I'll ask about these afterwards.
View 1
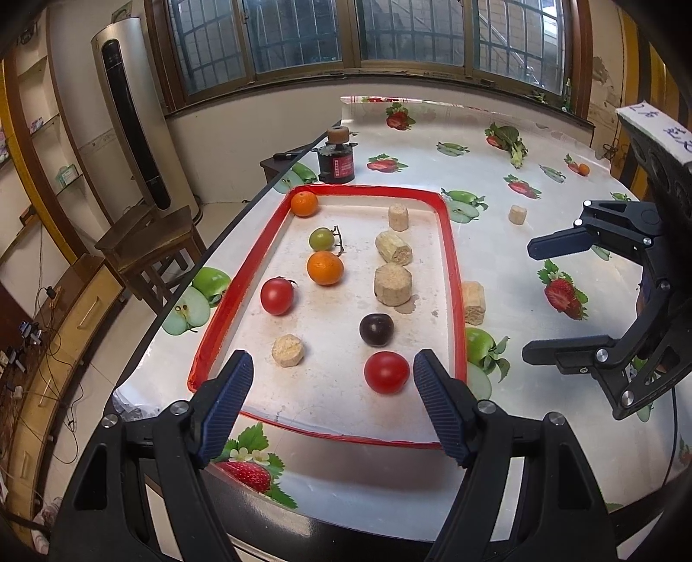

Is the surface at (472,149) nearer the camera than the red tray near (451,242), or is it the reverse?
red tray near (451,242)

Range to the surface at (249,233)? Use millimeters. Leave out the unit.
322

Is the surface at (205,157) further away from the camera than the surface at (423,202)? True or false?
true

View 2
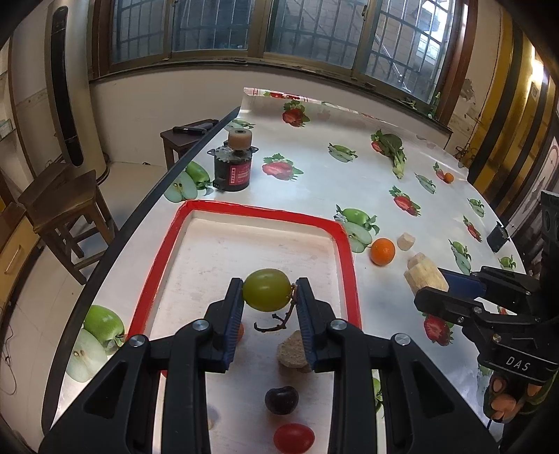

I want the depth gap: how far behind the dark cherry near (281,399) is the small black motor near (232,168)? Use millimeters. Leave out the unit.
166

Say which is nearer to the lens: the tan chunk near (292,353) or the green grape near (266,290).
green grape

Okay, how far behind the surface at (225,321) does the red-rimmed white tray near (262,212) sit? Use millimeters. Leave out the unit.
183

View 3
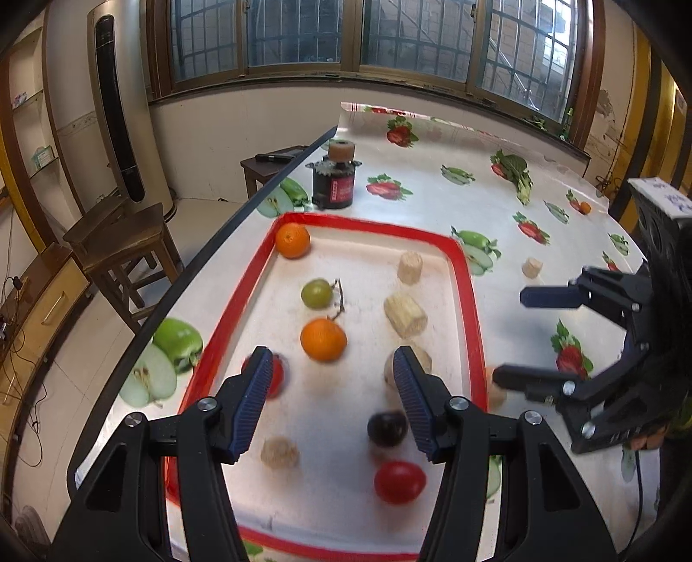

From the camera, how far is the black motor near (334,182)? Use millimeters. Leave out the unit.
329

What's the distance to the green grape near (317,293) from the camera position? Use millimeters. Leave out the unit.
228

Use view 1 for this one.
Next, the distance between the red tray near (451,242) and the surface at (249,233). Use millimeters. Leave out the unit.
239

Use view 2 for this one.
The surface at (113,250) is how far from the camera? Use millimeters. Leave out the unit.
215

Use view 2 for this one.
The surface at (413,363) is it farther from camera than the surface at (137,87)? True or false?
false

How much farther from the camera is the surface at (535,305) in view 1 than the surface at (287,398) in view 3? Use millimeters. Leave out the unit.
39

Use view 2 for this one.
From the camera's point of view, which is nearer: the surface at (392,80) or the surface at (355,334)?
surface at (355,334)

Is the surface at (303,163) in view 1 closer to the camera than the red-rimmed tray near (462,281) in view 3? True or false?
false

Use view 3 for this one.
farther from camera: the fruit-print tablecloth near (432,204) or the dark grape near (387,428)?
fruit-print tablecloth

